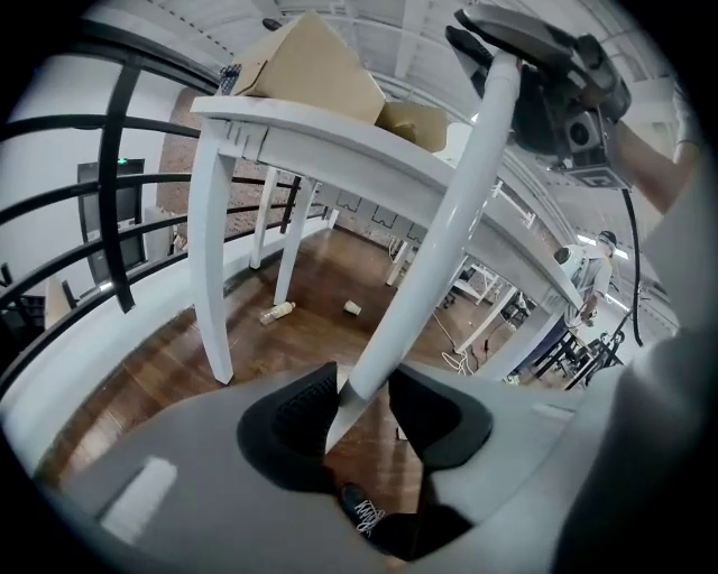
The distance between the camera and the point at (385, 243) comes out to 317.7 cm.
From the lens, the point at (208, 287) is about 27.7 cm away.
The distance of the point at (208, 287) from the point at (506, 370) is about 73.0 cm.
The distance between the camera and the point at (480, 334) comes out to 180.4 cm.
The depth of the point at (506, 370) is 33.3 cm.
